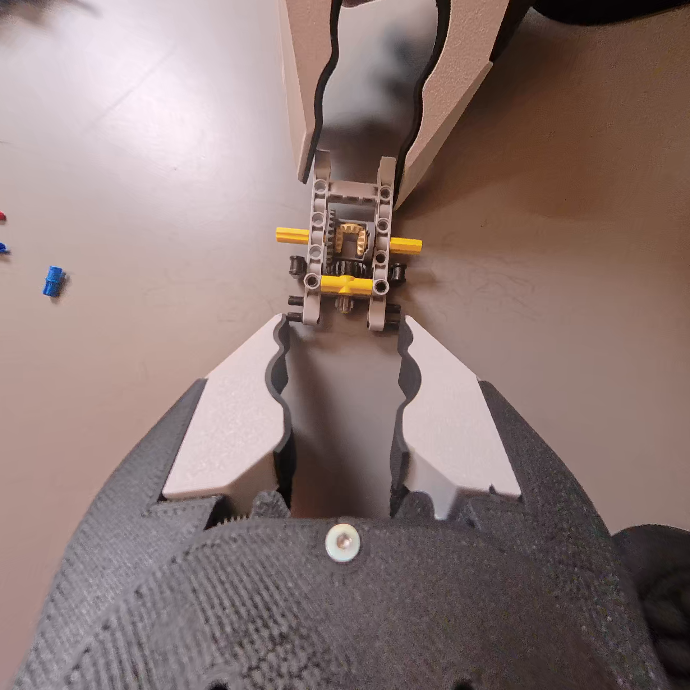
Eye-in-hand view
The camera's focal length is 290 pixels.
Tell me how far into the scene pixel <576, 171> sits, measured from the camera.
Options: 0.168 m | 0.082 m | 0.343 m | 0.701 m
0.168 m
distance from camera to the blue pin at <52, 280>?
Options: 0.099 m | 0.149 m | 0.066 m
0.149 m
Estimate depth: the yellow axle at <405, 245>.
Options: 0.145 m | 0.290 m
0.145 m
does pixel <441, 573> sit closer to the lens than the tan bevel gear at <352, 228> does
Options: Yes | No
Yes
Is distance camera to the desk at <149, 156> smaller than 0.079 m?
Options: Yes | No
No
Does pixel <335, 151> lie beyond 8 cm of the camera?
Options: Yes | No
Yes
